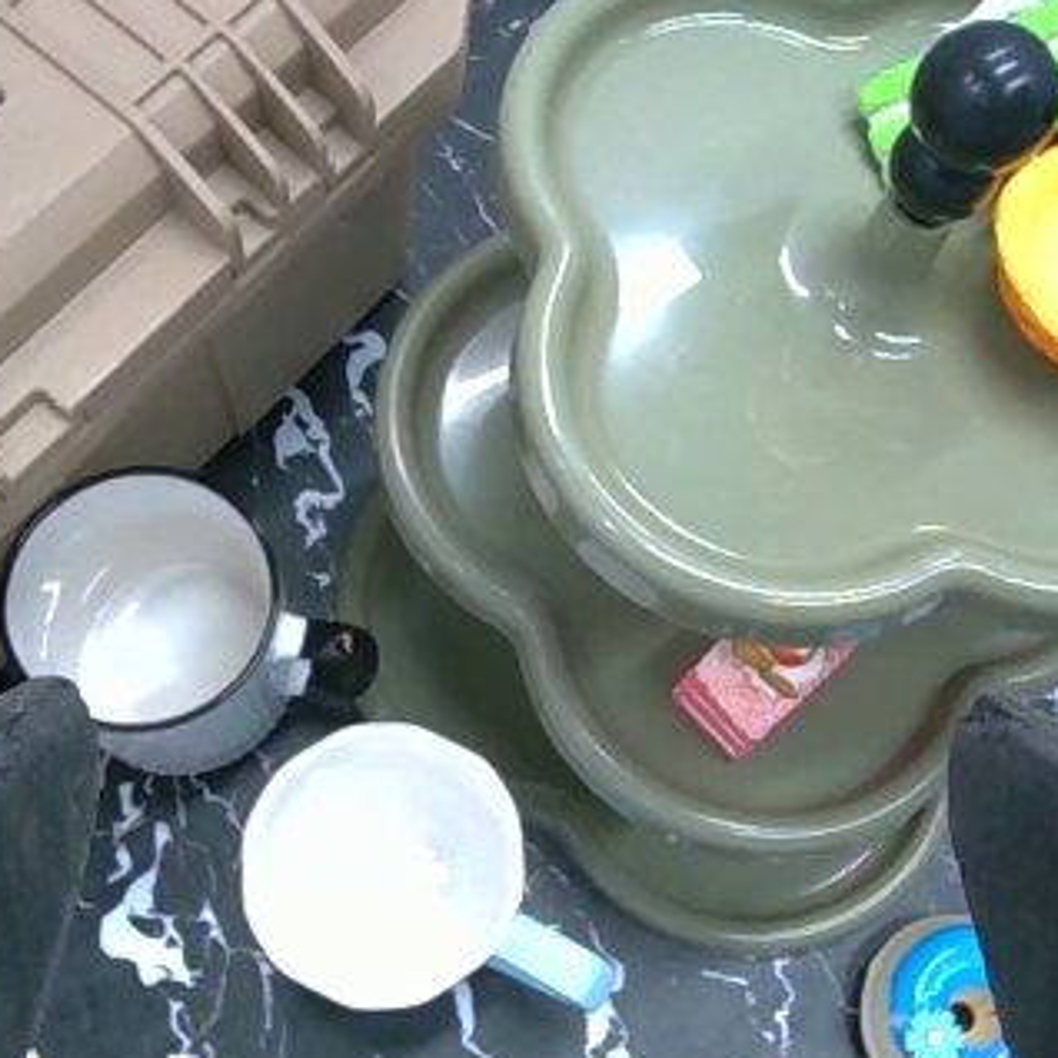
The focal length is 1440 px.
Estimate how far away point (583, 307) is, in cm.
32.6
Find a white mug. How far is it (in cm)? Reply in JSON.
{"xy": [384, 836], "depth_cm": 42.6}
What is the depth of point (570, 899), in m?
0.531
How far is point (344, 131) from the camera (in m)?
0.421
